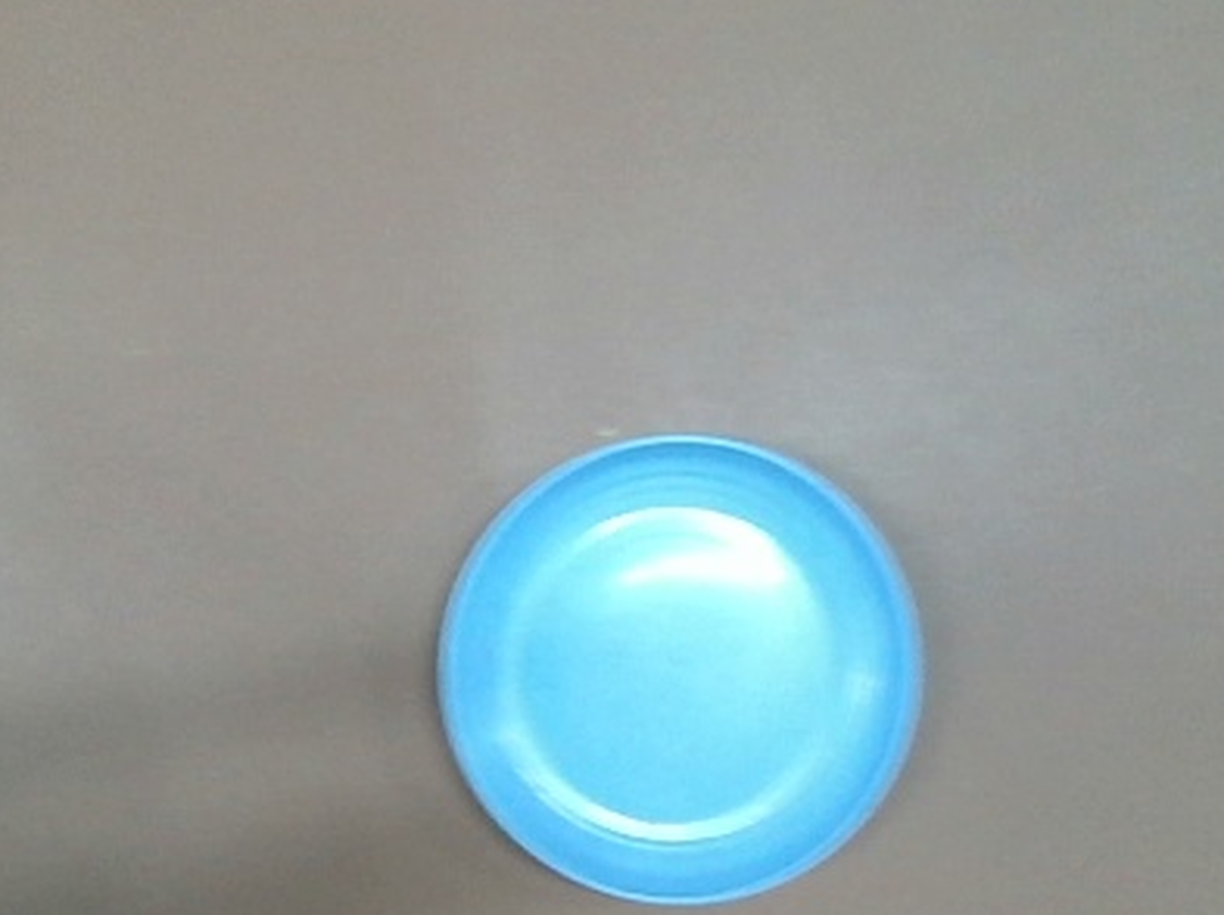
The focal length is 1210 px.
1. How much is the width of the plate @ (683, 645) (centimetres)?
Around 20.2cm
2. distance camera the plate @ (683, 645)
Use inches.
Around 20.6in
